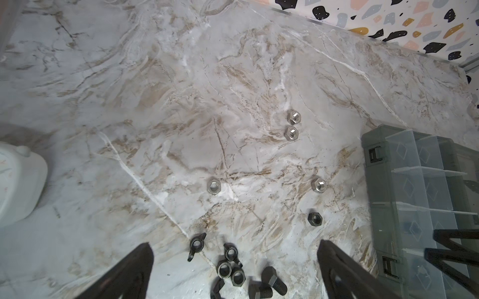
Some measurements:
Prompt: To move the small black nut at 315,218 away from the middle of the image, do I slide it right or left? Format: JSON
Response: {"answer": "right"}

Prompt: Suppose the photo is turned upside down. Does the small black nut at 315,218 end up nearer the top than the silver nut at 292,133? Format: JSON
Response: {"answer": "yes"}

